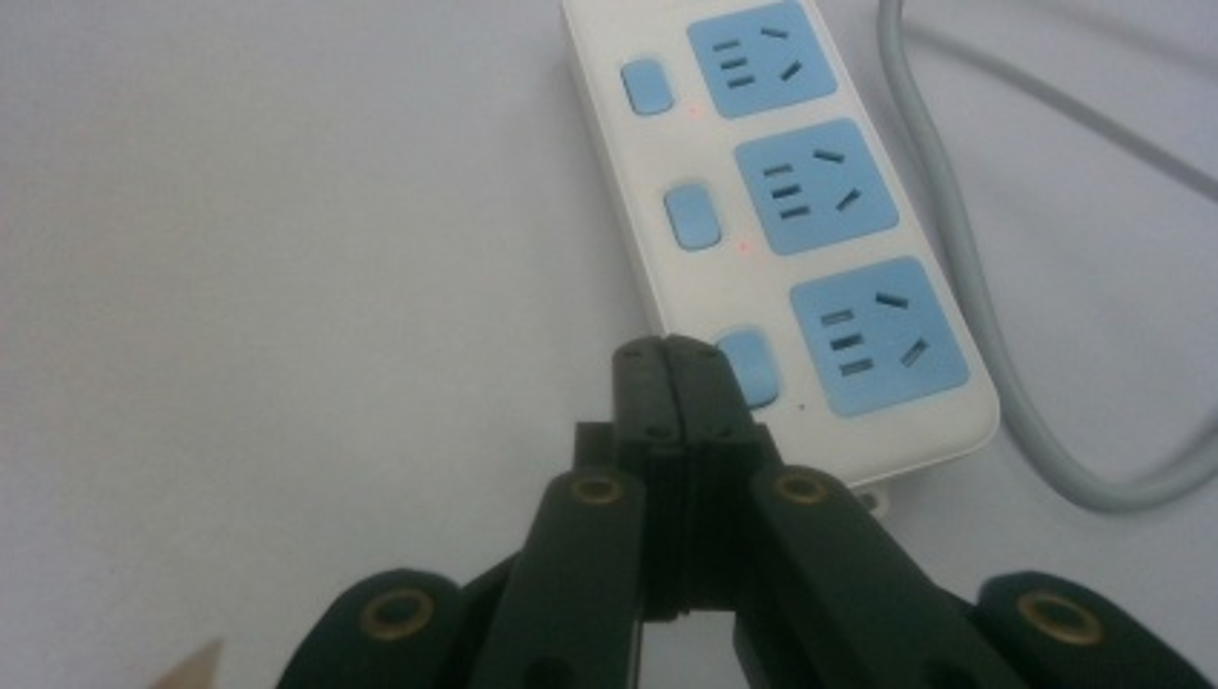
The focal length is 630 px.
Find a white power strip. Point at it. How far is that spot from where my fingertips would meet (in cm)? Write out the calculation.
Where the fingertips would meet: pixel (657, 380), depth ≈ 11.2 cm
White power strip: pixel (788, 271), depth ≈ 15.3 cm
Forward = object depth - fingertip depth = 15.3 - 11.2 = 4.1 cm
Right of the fingertips ≈ 3.5 cm
Down from the fingertips ≈ -2.4 cm
Straight-line distance = √(forward² + right² + down²) = √(4.1² + 3.5² + (-2.4)²) = 5.9 cm
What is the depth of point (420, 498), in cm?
16.9
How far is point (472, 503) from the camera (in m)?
0.168
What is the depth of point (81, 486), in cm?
17.3
